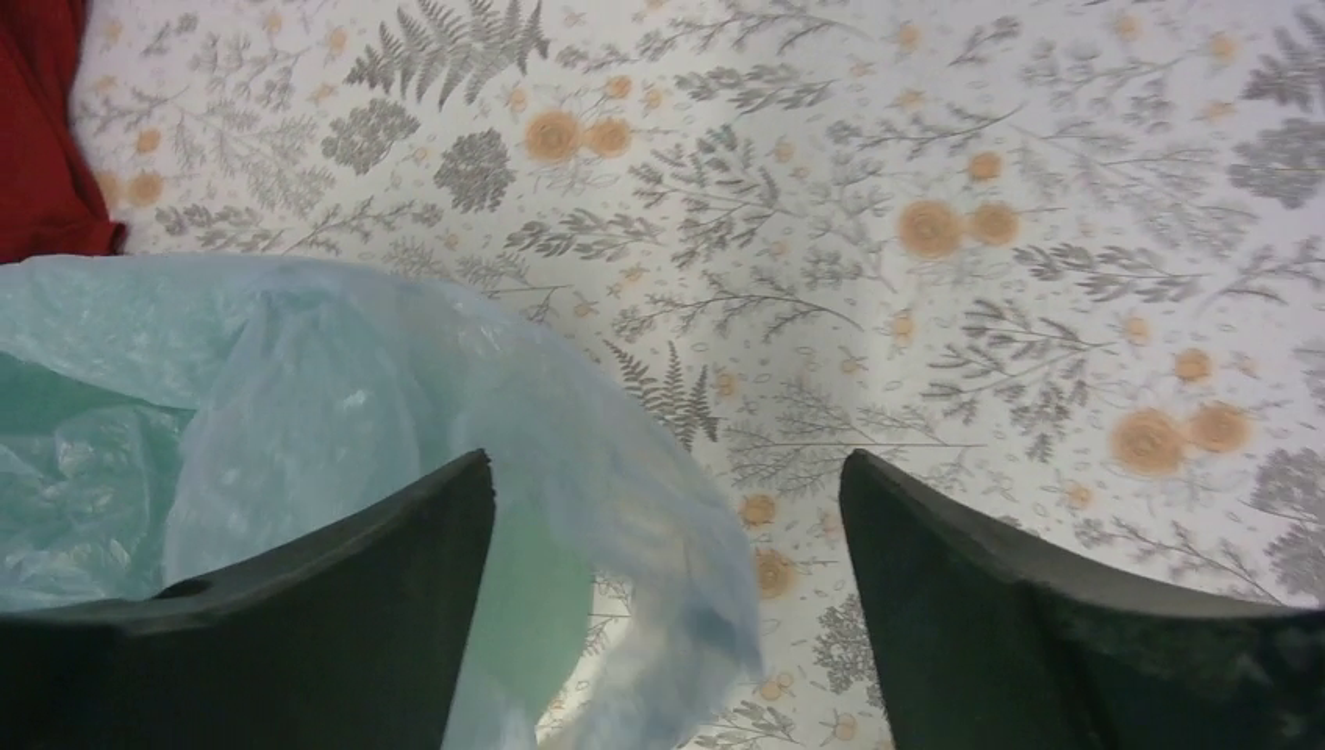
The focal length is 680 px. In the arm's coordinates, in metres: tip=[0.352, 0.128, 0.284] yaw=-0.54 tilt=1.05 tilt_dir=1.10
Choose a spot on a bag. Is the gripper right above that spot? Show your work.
Bag: pixel (313, 391)
Spot straight below the gripper: (709, 481)
Gap right in the image ≈ -0.090 m
Gap up in the image ≈ 0.020 m
Image right, in the arm's axes = (cos(yaw), sin(yaw)) = (cos(-0.54), sin(-0.54)) = (0.858, -0.514)
Image up, in the arm's axes = (-sin(yaw), cos(yaw)) = (0.514, 0.858)
Move = gap right * image right + gap up * image up = -0.090 * (0.858, -0.514) + 0.020 * (0.514, 0.858) = (-0.067, 0.063) m
Goal = tip + move = (0.352, 0.128) + (-0.067, 0.063) = (0.285, 0.191) m
Distance to move = sqrt((-0.067)^2 + 0.063^2) = 0.092 m
Lined up (within 0.02 m)? 0.092 >= 0.02, so no
